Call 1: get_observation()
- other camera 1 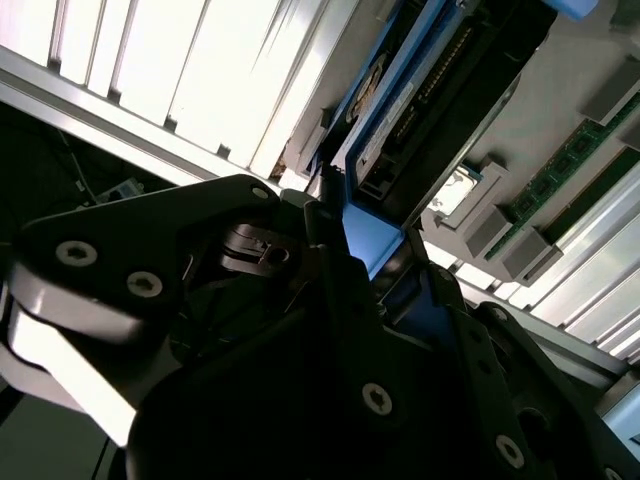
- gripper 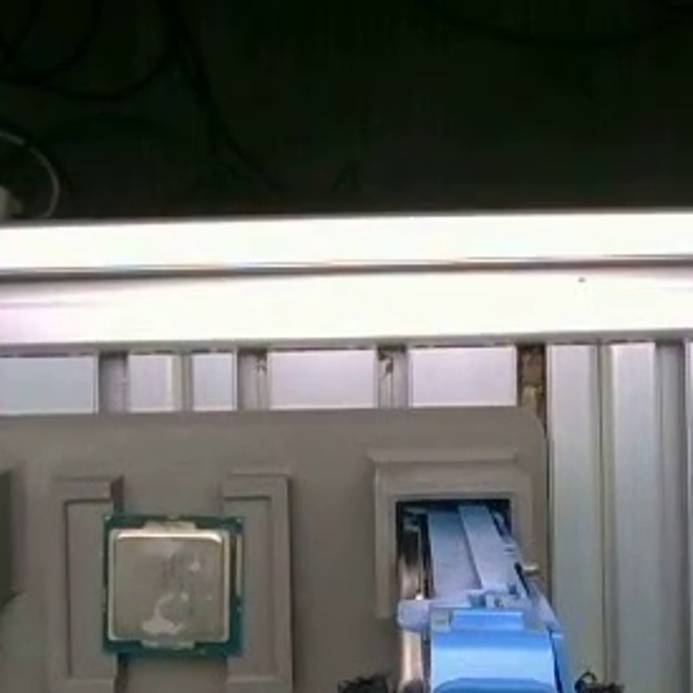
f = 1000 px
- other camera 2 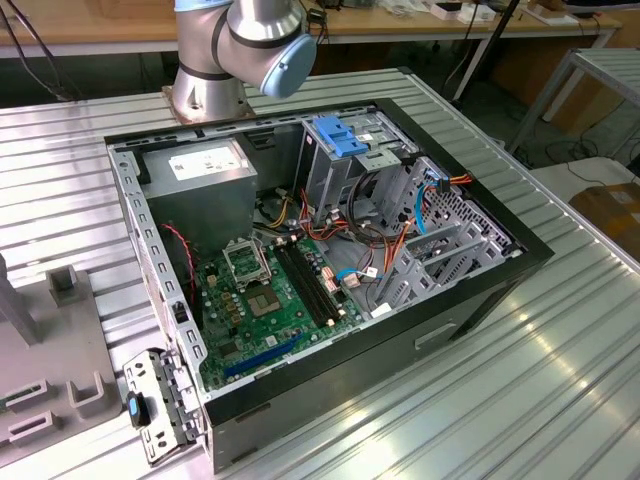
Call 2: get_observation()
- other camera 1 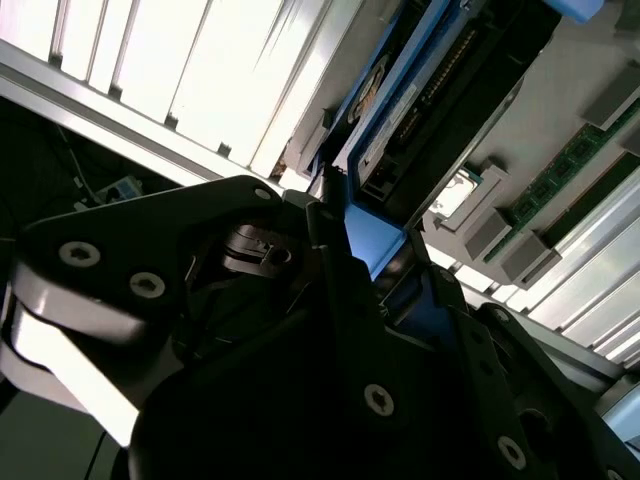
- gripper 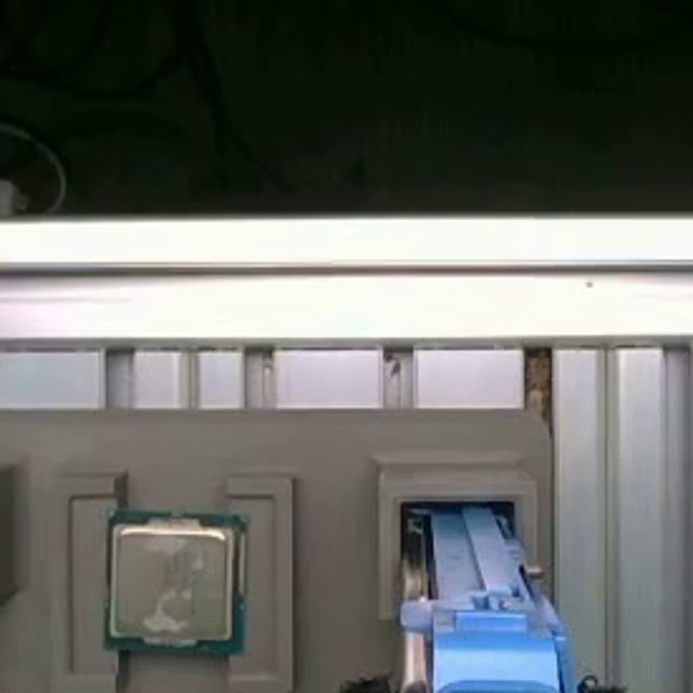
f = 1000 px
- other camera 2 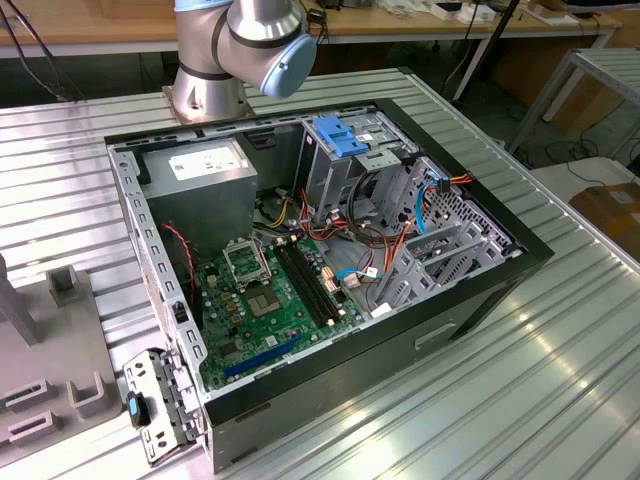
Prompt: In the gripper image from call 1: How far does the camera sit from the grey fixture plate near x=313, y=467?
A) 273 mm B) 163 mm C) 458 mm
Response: A)

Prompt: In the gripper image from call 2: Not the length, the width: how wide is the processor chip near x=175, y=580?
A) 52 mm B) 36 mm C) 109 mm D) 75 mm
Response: B)

